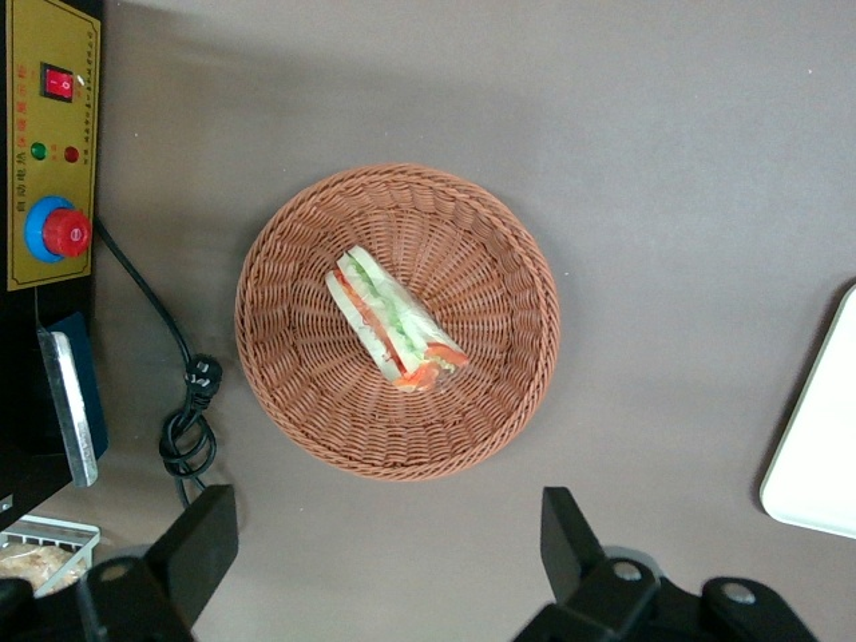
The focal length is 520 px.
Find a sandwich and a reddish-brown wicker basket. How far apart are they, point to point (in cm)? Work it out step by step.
Sandwich: pixel (391, 318), depth ~ 41.5 cm
Reddish-brown wicker basket: pixel (523, 301), depth ~ 47.5 cm
Gap in the image plane ~ 11.8 cm
Depth gap = 47.5 - 41.5 = 6.0 cm
Total distance = sqrt(gap in the image plane**2 + depth gap**2) = sqrt(11.8**2 + 6.0**2) = 13.2 cm
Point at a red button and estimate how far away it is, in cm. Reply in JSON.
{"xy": [66, 232], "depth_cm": 45.1}
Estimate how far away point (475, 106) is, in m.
0.467
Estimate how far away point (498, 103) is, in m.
0.465
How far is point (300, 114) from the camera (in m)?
0.479
